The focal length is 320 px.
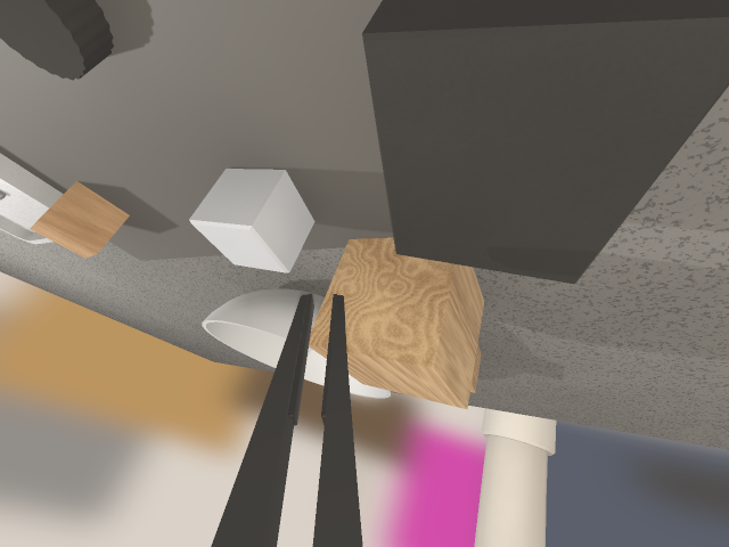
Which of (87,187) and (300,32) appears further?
(87,187)

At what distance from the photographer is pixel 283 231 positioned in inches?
5.38

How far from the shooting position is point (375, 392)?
27.8 centimetres

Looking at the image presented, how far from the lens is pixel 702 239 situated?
0.102 meters

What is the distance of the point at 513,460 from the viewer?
1.302 ft

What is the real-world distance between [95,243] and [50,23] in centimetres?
15.8

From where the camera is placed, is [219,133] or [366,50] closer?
[366,50]

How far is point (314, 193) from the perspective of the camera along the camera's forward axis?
14.2 centimetres

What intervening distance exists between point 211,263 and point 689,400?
0.346 m

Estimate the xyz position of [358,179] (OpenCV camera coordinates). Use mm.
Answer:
(-2, -37, 126)

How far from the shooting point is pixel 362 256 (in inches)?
6.04

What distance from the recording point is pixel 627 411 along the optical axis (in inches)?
10.06

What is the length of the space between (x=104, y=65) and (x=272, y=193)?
2.88 inches

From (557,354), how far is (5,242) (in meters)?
0.679

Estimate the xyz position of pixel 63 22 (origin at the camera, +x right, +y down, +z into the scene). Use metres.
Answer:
(-0.084, -0.070, 0.090)

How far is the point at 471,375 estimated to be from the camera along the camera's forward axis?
0.154m

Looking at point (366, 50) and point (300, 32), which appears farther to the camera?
point (300, 32)
